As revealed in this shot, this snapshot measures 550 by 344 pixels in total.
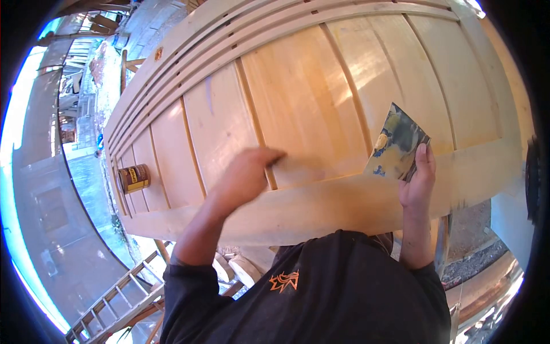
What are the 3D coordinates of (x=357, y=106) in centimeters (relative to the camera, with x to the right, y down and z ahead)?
(16.7, -13.8, 28.7)

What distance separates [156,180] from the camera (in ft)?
1.919

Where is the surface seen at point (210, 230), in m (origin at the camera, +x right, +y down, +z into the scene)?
(-0.088, 0.076, 0.243)

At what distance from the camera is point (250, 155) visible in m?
0.263

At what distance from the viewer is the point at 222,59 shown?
361 mm

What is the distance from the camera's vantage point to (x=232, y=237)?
45.8cm

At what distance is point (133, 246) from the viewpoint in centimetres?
371.1

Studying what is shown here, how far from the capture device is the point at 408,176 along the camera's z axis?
9.09 inches

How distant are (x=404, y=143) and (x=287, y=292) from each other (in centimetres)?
27.4

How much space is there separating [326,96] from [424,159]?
21.4 centimetres

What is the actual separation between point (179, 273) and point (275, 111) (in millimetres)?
360

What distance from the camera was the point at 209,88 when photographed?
403 millimetres

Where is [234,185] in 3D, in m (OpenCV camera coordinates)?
(-0.049, 0.009, 0.240)

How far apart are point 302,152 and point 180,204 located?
1.430ft

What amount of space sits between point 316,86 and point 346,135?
11.3 centimetres

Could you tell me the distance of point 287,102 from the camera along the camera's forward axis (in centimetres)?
33.8

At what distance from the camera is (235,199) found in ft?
0.808

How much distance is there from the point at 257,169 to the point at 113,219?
19.196 feet
